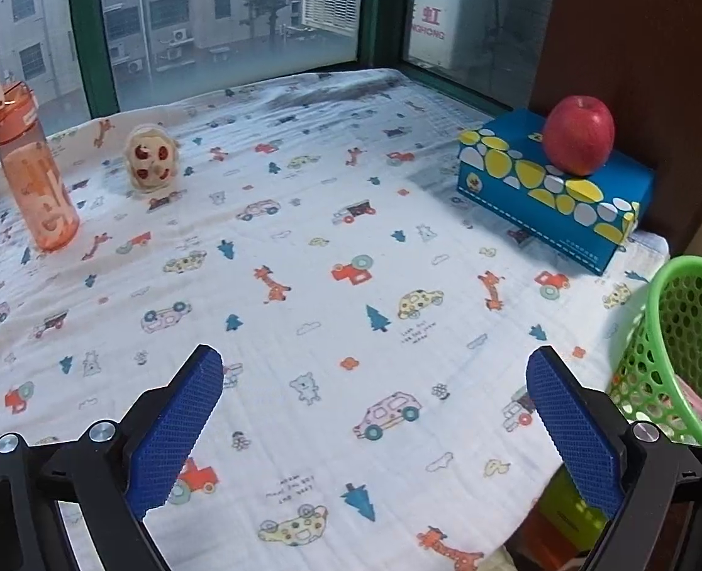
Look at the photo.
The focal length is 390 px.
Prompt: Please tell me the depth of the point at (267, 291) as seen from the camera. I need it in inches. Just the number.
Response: 14.4

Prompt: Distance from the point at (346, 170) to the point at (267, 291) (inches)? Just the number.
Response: 9.0

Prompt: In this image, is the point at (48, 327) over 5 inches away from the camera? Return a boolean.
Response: True

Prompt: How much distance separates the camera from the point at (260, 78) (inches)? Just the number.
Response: 27.7

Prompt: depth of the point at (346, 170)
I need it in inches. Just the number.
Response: 20.1

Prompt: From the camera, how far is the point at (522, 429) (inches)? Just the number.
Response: 10.5

